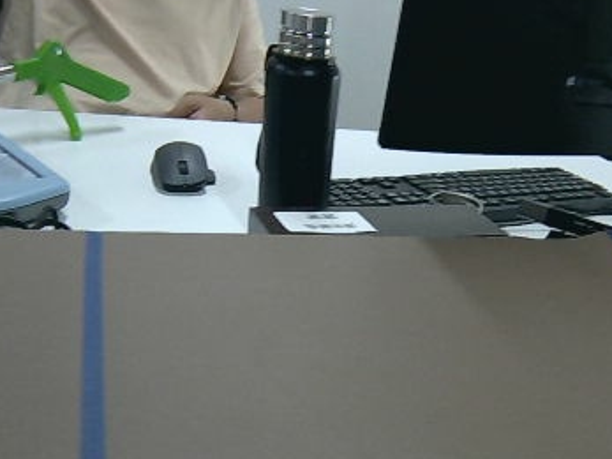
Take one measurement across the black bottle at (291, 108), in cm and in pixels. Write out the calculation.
Real span ≈ 6.4 cm
Opposite edges: (266, 106), (336, 112)
Apparent span = √((336 − 266)² + (112 − 106)²) = 70 px
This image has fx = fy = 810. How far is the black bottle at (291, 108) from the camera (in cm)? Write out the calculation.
Distance from the camera = focal length × real span ÷ apparent span = 810 × 6.4 ÷ 70 = 74.1 cm
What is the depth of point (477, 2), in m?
0.659
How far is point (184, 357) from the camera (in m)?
0.421
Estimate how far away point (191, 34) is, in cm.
141.5
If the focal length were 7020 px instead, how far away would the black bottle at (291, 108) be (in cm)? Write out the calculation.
Distance from the camera = focal length × real span ÷ apparent span = 7020 × 6.4 ÷ 70 = 641.8 cm
